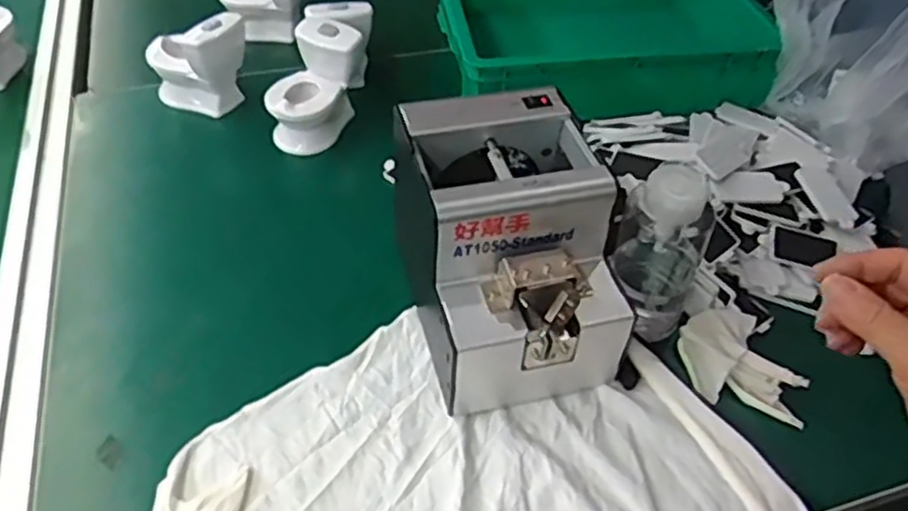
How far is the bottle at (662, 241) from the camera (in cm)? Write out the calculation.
Opposite edges: (692, 166), (636, 334)
Actual span ≈ 13.4 cm
Span in the image = √((692 - 636)² + (334 - 166)²) = 177 px
Focal length ≈ 740 px
Distance from the camera = focal length · actual span / span in the image = 740 · 13.4 / 177 = 56.0 cm
